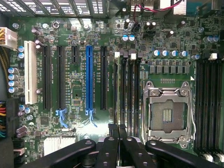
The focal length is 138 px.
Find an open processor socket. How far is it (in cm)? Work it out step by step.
Location: (167, 112)
Edges: (142, 113), (192, 115)
Size in pixels = sqrt((192 - 142)^2 + (115 - 113)^2) = 50 px
Actual size ≈ 7.6 cm
Depth = focal length * actual size / size in pixels = 138 * 7.6 / 50 = 21.0 cm
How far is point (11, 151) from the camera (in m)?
0.174
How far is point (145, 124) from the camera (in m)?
0.204
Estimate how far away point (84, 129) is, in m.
0.203
